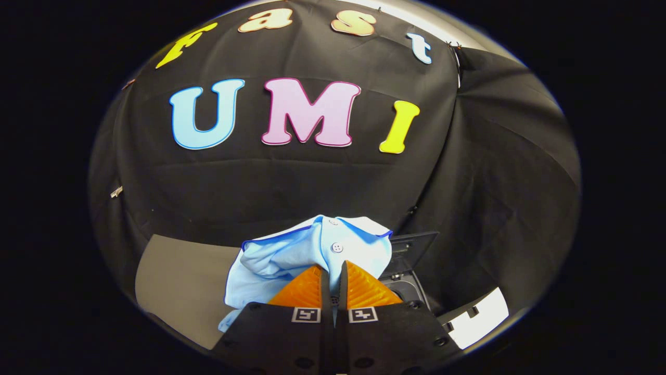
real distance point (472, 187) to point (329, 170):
74.1 centimeters.
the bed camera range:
Not in the image.
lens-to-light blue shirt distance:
13.5 centimeters.
